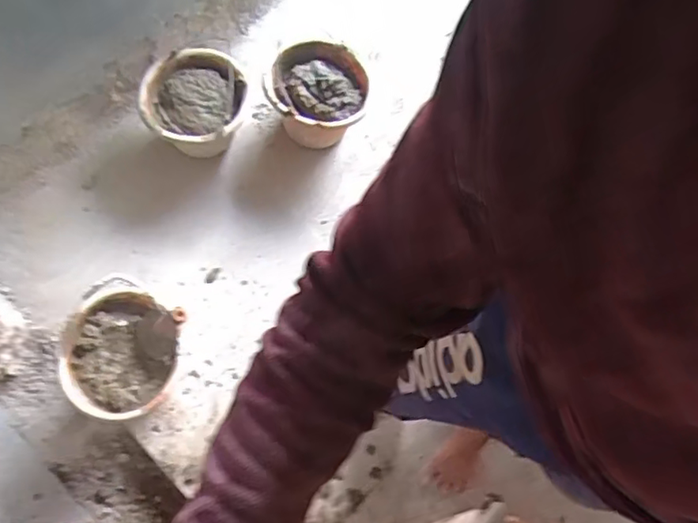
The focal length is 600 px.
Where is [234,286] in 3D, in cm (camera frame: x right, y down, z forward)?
(-26.4, 5.7, 136.3)

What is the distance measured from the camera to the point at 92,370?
3.722 feet

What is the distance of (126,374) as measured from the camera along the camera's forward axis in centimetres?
114.8

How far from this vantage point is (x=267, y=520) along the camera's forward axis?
1.082 ft

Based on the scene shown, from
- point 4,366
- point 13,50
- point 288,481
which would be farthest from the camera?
point 4,366

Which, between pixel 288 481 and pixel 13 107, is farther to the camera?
pixel 13 107

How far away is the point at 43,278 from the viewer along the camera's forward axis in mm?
1302

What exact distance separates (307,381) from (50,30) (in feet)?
3.52

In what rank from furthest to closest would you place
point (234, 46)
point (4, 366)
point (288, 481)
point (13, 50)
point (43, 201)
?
point (234, 46) → point (43, 201) → point (4, 366) → point (13, 50) → point (288, 481)

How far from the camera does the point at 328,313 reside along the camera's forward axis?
13.66 inches

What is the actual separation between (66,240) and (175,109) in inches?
15.32

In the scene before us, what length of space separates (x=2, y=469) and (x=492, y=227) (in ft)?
4.22

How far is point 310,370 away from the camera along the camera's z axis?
344mm

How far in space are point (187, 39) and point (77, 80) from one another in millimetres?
314

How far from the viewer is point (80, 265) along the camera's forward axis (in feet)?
4.36

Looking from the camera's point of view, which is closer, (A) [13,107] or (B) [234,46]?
(A) [13,107]

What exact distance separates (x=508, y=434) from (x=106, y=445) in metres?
0.91

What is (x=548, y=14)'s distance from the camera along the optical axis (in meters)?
0.21

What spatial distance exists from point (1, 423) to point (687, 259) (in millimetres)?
1363

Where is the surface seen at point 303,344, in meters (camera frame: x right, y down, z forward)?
(-0.026, 0.049, 0.347)

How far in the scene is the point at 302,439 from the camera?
0.34 metres

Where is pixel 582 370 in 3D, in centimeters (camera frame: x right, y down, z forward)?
(12.1, 5.7, 32.0)

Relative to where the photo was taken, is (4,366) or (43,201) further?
(43,201)
